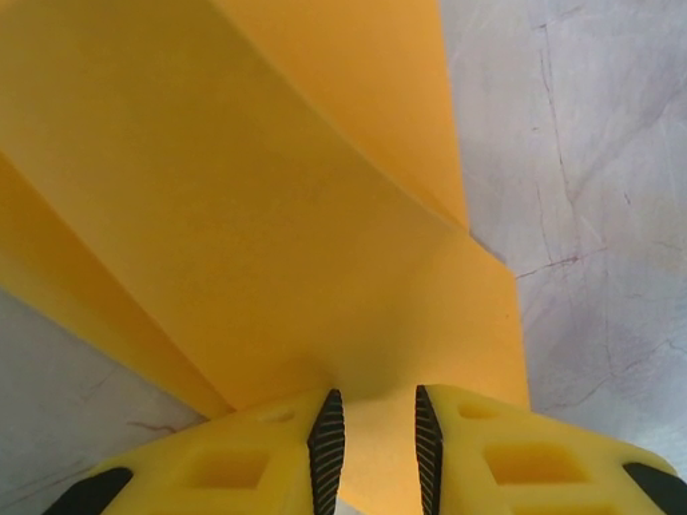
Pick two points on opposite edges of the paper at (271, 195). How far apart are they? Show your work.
Real span ~ 3.5 cm
Opposite edges: (156, 319), (335, 127)
Span in pixels = sqrt((335 - 156)**2 + (319 - 127)**2) = 262 px
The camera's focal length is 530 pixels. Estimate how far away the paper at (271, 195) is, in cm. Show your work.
Distance = focal length * real span / span in pixels = 530 * 3.5 / 262 = 7.1 cm
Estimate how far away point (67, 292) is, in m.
0.062
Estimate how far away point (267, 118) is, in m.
0.069
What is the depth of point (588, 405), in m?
0.158
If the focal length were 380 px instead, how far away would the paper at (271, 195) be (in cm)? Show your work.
Distance = focal length * real span / span in pixels = 380 * 3.5 / 262 = 5.1 cm
